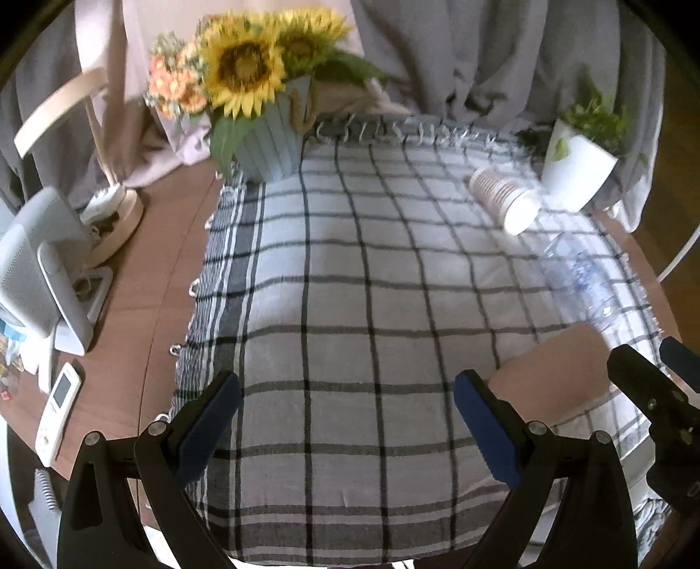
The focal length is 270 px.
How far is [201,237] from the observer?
314 millimetres

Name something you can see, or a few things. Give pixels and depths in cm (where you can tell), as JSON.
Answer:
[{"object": "remote", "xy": [59, 407]}, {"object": "cloth", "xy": [350, 285], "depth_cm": 26.5}]

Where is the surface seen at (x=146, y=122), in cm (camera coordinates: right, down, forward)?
(-42.4, -36.9, 35.8)

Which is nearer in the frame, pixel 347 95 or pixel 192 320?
pixel 192 320

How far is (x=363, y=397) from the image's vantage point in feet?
0.683

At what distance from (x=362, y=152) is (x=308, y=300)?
0.308m

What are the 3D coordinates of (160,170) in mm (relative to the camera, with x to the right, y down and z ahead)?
(-388, -264, 414)

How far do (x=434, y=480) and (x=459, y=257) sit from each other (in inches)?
9.16

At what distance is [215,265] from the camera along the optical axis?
281 millimetres

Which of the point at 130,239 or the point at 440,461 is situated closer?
the point at 440,461

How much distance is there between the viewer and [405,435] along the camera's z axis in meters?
0.190

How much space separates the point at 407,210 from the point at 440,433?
264mm

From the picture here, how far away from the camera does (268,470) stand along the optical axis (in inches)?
6.84

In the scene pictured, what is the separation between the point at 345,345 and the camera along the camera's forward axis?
0.233m

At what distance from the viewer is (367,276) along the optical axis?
0.271 m

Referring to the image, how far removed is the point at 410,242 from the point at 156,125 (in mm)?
568

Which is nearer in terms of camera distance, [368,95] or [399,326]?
[399,326]

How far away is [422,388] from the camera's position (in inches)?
8.30
